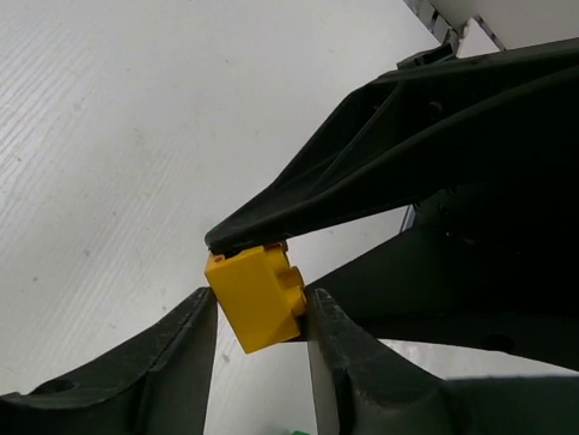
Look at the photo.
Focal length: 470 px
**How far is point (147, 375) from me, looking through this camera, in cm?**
7.8 centimetres

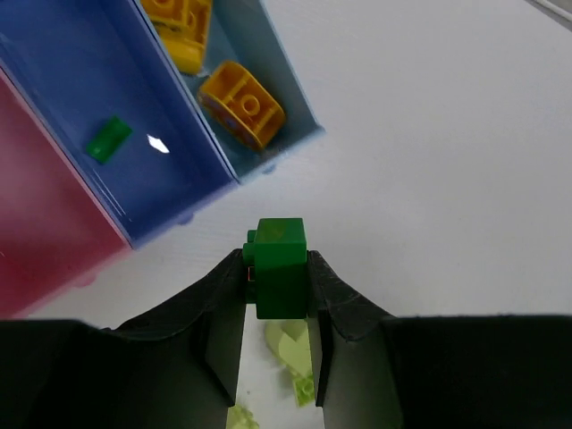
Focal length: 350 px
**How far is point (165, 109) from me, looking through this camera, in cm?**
25.8 centimetres

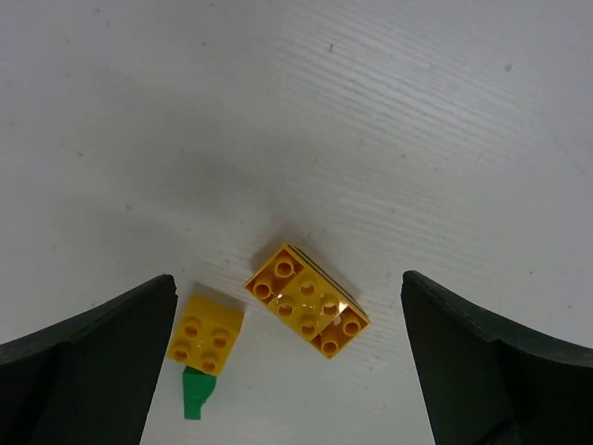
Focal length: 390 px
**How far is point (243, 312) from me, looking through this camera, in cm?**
22.4 centimetres

